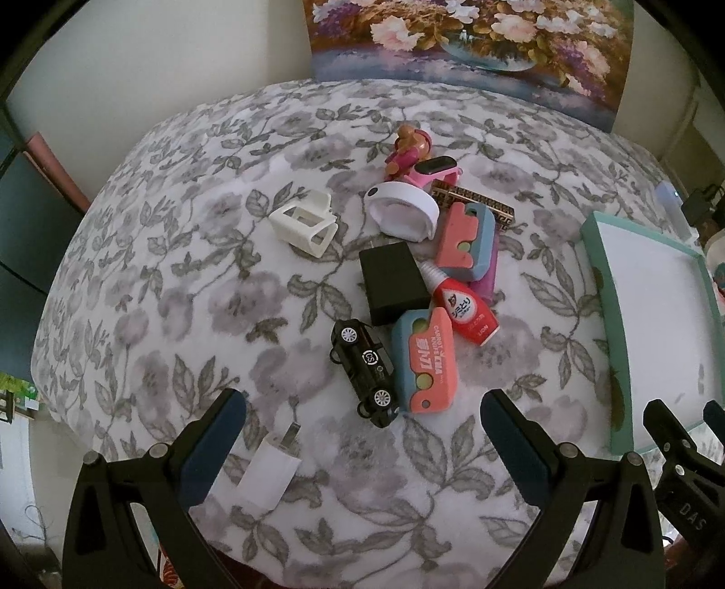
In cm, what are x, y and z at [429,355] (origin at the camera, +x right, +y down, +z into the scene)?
(4.5, 2.9, 17.8)

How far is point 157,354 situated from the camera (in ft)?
0.72

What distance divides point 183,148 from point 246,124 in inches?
5.32

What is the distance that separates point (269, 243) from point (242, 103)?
16.08 inches

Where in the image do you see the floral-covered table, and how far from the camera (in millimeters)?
[181, 271], 254 millimeters

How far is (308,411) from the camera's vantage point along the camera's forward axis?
19.2 cm

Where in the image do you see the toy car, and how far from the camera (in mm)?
[366,371], 170 mm

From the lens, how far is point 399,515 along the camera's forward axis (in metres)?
0.16

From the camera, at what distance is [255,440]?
186 mm

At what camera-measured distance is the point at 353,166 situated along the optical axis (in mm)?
282

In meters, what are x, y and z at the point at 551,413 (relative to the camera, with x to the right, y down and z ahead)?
(0.149, 0.080, 0.170)

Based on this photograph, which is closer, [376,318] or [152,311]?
[376,318]

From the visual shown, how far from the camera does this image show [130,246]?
11.31 inches

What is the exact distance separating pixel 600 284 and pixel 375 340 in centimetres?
22.4

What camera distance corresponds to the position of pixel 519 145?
0.28 m

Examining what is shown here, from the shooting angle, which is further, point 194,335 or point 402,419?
point 194,335

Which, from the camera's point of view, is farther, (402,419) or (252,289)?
(252,289)

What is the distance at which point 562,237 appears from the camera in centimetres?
22.4

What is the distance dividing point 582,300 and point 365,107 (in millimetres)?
378
